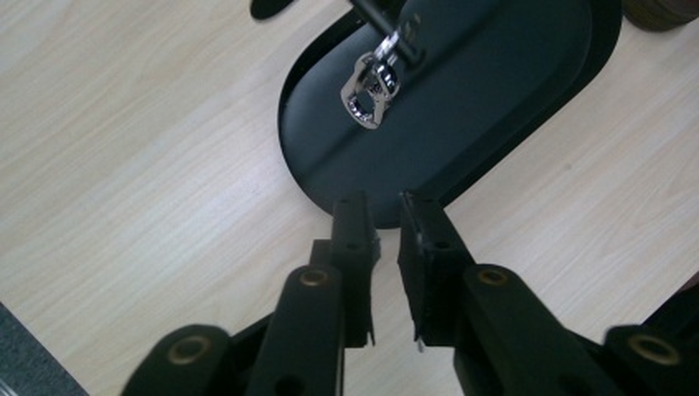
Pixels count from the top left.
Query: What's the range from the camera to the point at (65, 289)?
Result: 10.4 inches
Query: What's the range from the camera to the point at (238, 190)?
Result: 10.8 inches
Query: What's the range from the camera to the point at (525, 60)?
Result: 11.6 inches
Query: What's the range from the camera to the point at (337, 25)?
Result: 10.3 inches
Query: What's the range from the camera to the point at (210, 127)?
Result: 10.7 inches
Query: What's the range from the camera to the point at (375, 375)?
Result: 11.3 inches
